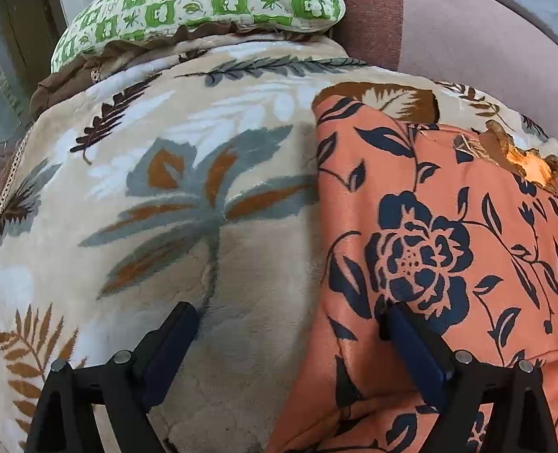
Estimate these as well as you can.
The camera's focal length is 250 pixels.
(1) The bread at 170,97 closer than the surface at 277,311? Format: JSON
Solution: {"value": null}
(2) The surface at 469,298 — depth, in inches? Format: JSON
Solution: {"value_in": 3.9}
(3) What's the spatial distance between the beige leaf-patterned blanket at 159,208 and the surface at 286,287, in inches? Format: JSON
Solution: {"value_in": 3.8}
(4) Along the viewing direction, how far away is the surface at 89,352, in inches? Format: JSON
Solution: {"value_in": 4.0}
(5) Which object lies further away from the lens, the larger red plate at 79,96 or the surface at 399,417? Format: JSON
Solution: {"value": null}
